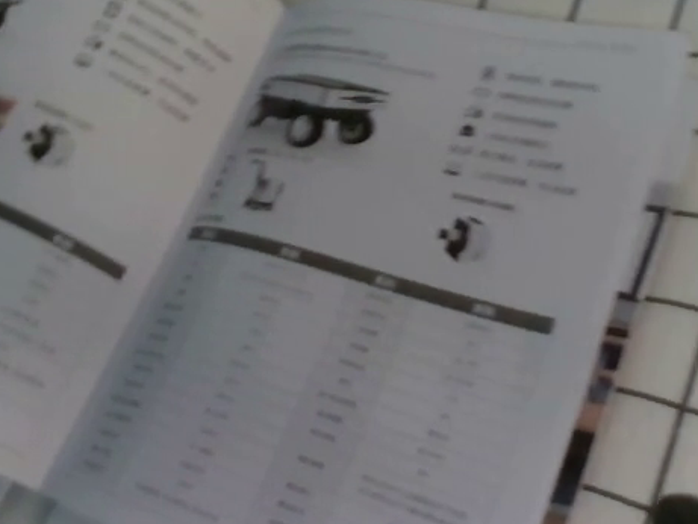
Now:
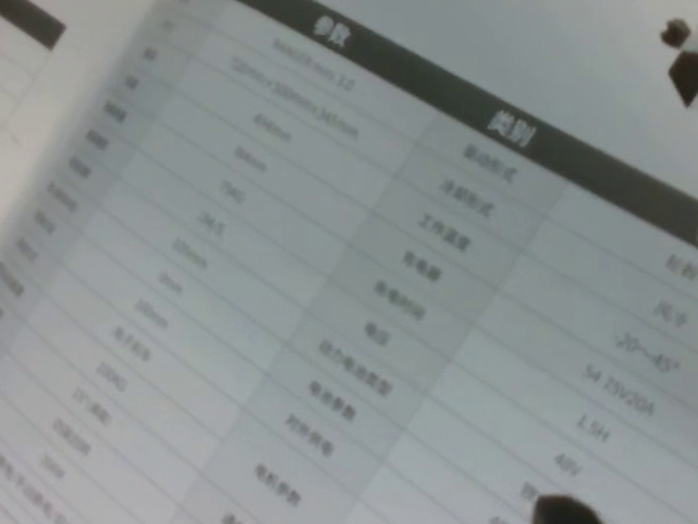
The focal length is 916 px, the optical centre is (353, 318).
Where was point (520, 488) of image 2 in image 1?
[427, 432]
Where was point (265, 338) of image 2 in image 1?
[288, 397]
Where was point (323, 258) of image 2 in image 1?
[310, 354]
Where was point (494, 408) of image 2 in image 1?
[408, 400]
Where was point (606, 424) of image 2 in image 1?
[458, 395]
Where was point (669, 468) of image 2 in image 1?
[487, 405]
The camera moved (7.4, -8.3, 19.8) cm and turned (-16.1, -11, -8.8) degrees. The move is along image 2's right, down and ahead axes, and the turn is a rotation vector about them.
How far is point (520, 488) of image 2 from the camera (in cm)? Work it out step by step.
Match in image 1: (427, 432)
Lens distortion: small
Without the rotation = (427, 432) rotated by (16.1, 11, 8.8) degrees = (611, 197)
Shift in y = 197 - 488 = -291 px
Pixels from centre = 197 - 318 = -121 px
Depth = (focal length * move down - pixels from centre * move ahead) / shift = (916 * (-8.3) - (-121) * 19.8) / (-291) = (-7602.8 - (-2395.8)) / (-291) = -5207 / (-291) = 17.9 cm
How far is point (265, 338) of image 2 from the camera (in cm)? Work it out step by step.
Match in image 1: (288, 397)
Lens distortion: small
Without the rotation = (288, 397) rotated by (16.1, 11, 8.8) degrees = (474, 140)
Shift in x = 474 - 265 = 209 px
Pixels from centre = 474 - 353 = 121 px
Depth = (focal length * move right - pixels from centre * move ahead) / shift = (916 * 7.4 - 121 * 19.8) / 209 = (6778.4 - 2395.8) / 209 = 4382.6 / 209 = 21.0 cm
